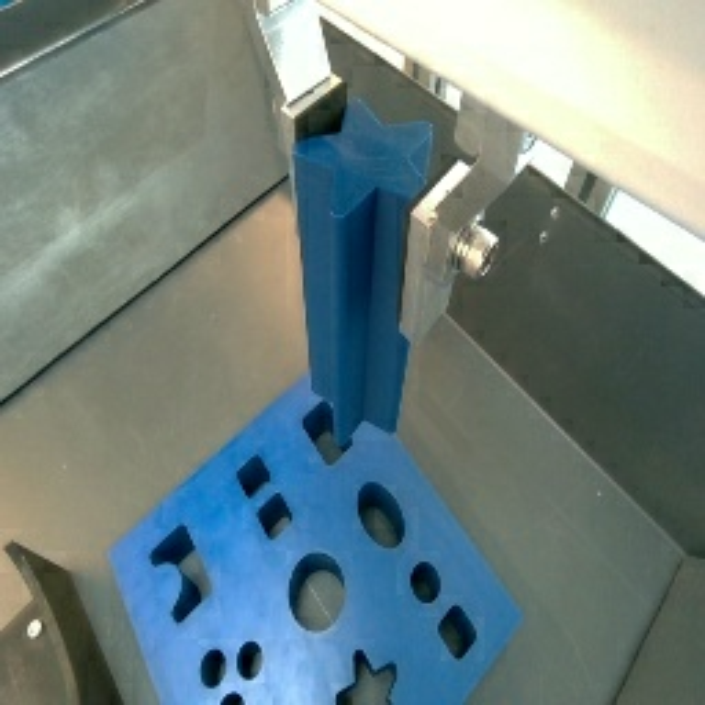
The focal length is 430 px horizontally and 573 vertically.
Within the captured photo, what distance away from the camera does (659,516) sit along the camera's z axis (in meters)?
0.381

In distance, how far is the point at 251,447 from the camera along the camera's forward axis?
37.3cm

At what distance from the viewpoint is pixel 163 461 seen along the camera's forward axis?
42.4cm

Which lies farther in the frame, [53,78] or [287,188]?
[287,188]

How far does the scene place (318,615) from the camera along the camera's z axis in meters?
0.359

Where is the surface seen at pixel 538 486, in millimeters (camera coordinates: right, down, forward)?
(183, 95, 403)

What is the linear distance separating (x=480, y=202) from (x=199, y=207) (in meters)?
0.494

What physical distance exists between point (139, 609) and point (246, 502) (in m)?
0.097

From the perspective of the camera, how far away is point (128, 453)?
429 mm

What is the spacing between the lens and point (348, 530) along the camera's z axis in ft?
1.124

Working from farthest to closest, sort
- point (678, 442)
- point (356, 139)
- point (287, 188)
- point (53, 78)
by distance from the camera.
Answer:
point (287, 188) → point (53, 78) → point (678, 442) → point (356, 139)

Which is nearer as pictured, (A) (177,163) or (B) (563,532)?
(B) (563,532)

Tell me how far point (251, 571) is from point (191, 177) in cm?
37.3

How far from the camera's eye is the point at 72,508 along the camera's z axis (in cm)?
40.6

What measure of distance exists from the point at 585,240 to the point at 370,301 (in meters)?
0.263

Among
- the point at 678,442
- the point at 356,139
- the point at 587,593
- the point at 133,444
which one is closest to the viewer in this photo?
the point at 356,139

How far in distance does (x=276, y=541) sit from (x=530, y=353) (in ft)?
0.891

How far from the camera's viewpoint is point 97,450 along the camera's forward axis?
0.430 meters

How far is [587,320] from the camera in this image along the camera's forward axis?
35.4cm

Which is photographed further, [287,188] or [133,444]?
[287,188]

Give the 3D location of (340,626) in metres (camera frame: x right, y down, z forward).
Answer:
(-0.003, 0.151, 0.314)

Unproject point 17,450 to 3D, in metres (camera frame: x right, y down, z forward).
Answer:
(-0.333, 0.075, 0.433)
